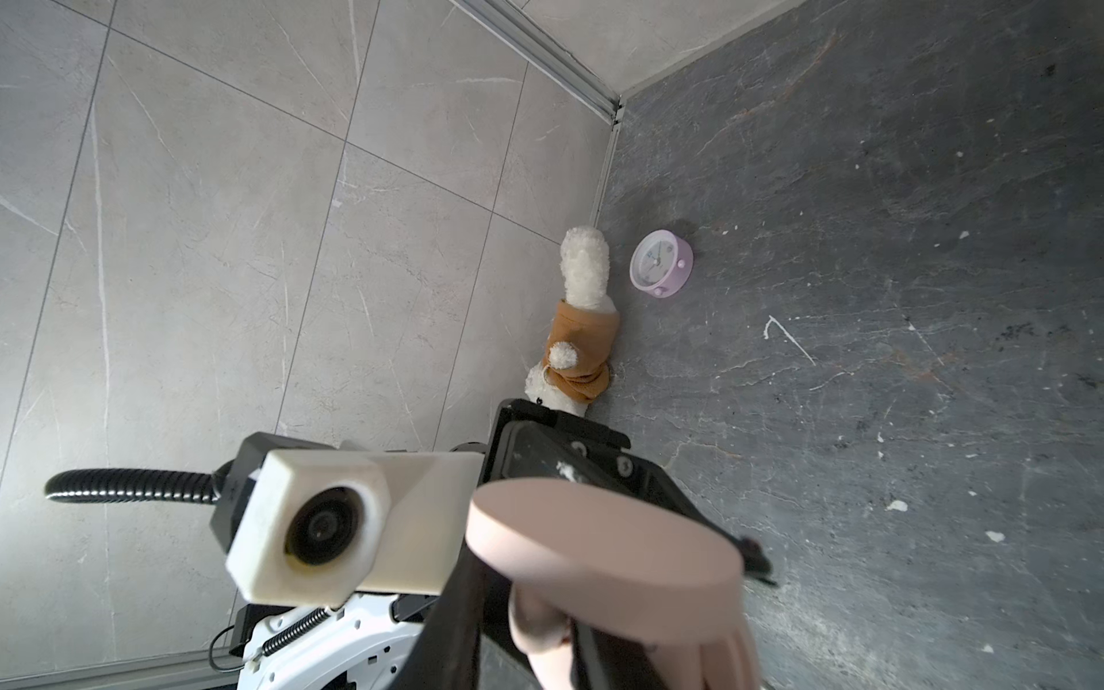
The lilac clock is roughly 9.1 centimeters across.
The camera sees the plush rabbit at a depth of 56.7 centimeters.
